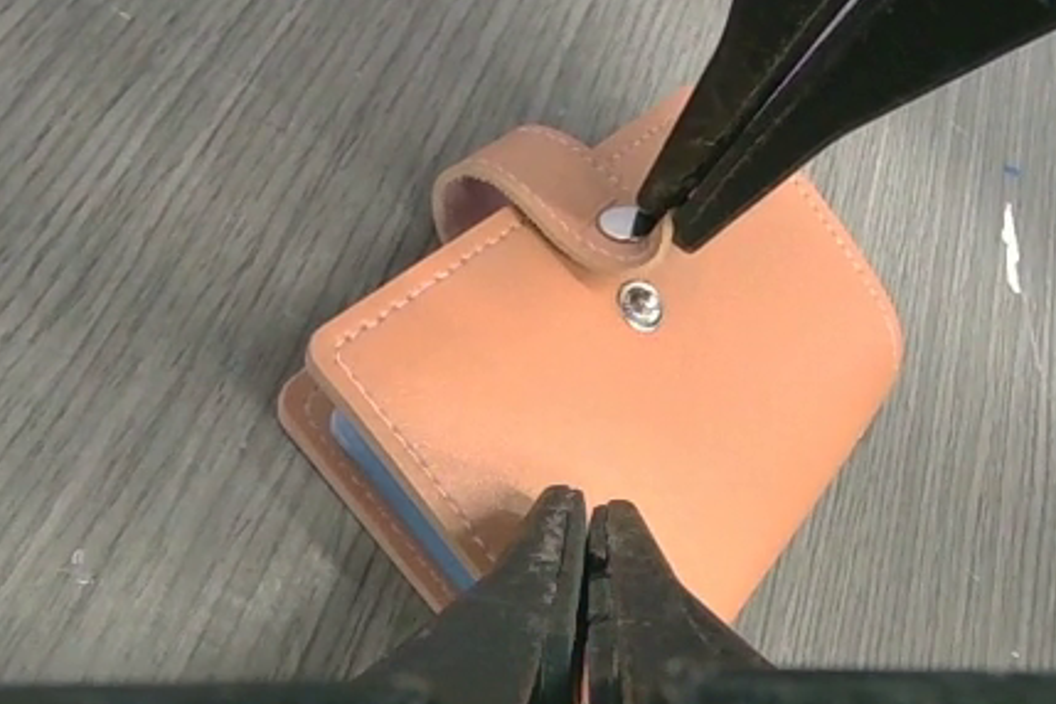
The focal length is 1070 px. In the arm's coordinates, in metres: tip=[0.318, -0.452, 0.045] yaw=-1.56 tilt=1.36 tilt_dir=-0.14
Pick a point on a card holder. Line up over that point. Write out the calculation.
Card holder: at (656, 375)
Going straight down, the gripper lands at: (496, 558)
Gap right in the image: about 0.014 m
Gap up in the image: about 0.027 m
Image right, in the arm's axes = (cos(yaw), sin(yaw)) = (cos(-1.56), sin(-1.56)) = (0.011, -1.000)
Image up, in the arm's axes = (-sin(yaw), cos(yaw)) = (1.000, 0.011)
Move = gap right * image right + gap up * image up = 0.014 * (0.011, -1.000) + 0.027 * (1.000, 0.011) = (0.027, -0.014) m
New position = tip + move = (0.318, -0.452) + (0.027, -0.014) = (0.345, -0.466) m
Length of the move = sqrt(0.027^2 + (-0.014)^2) = 0.030 m
Already lined up (within 0.02 m)? 0.030 >= 0.02, so no
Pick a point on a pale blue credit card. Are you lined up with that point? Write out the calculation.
Pale blue credit card: at (358, 449)
Going straight down, the gripper lands at: (496, 558)
Gap right in the image: about -0.030 m
Gap up in the image: about 0.007 m
Image right, in the arm's axes = (cos(yaw), sin(yaw)) = (cos(-1.56), sin(-1.56)) = (0.011, -1.000)
Image up, in the arm's axes = (-sin(yaw), cos(yaw)) = (1.000, 0.011)
Move = gap right * image right + gap up * image up = -0.030 * (0.011, -1.000) + 0.007 * (1.000, 0.011) = (0.007, 0.030) m
New position = tip + move = (0.318, -0.452) + (0.007, 0.030) = (0.325, -0.422) m
Length of the move = sqrt(0.007^2 + 0.030^2) = 0.031 m
Lined up (within 0.02 m)? 0.031 >= 0.02, so no
